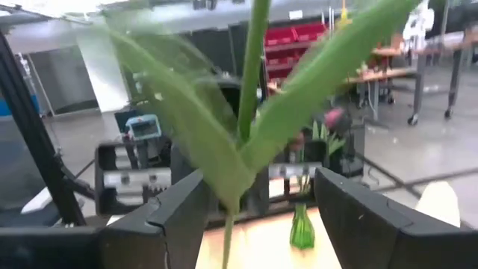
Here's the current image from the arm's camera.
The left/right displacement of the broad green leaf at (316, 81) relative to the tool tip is 1.0 centimeters right.
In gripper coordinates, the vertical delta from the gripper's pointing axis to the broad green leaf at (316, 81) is 4.6 centimeters up.
